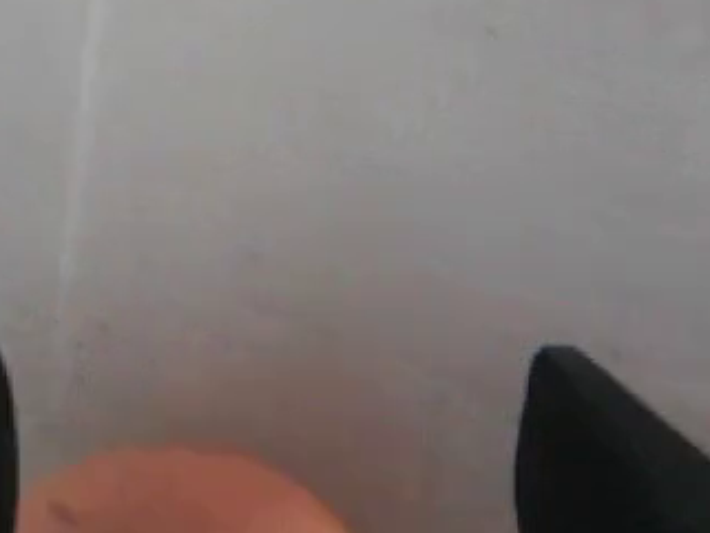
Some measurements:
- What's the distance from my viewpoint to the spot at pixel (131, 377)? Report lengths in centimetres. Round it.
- 18cm
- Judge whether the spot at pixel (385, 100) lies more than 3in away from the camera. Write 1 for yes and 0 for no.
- 1
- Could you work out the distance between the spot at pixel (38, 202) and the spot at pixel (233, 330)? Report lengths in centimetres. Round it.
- 4cm
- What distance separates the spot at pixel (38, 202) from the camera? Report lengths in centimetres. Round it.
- 18cm
